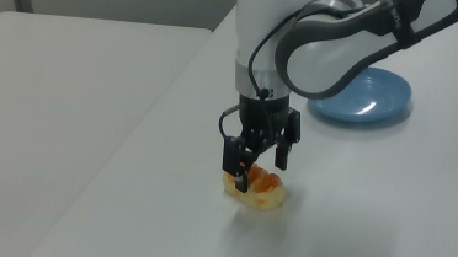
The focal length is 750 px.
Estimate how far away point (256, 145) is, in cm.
113.7
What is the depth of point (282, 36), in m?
1.012
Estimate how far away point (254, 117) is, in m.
1.100
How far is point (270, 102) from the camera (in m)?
1.085
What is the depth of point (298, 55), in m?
0.919
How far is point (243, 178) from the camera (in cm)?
116.3
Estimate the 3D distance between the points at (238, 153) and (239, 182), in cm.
6.3
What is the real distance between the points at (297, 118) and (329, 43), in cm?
28.0
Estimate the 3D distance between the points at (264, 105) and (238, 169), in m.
0.110
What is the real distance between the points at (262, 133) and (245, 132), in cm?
2.9
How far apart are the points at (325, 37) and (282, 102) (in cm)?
19.4
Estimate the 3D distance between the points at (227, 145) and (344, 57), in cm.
26.8
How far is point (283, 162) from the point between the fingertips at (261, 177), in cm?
4.5
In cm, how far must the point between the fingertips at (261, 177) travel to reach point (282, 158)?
4.7
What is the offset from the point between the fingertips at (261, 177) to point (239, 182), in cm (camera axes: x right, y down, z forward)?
-3.8, 0.9, -4.5
